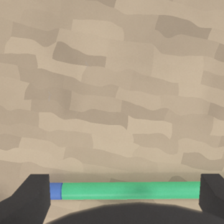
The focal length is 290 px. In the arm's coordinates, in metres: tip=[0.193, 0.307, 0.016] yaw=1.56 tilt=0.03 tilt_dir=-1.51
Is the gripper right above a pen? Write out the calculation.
Pen: at (137, 190)
Where the gripper would land: (124, 154)
Error right in the image ≈ 0.008 m
Error up in the image ≈ -0.019 m
Image right, in the arm's axes = (cos(yaw), sin(yaw)) = (cos(1.56), sin(1.56)) = (0.011, 1.000)
Image up, in the arm's axes = (-sin(yaw), cos(yaw)) = (-1.000, 0.011)
Move = error right × image right + error up × image up = 0.008 × (0.011, 1.000) + (-0.019) × (-1.000, 0.011) = (0.019, 0.008) m
Goal = tip + move = (0.193, 0.307) + (0.019, 0.008) = (0.212, 0.315) m
Length of the move = √(0.019² + 0.008²) = 0.021 m
Lined up (within 0.02 m)? 0.021 ≥ 0.02, so no
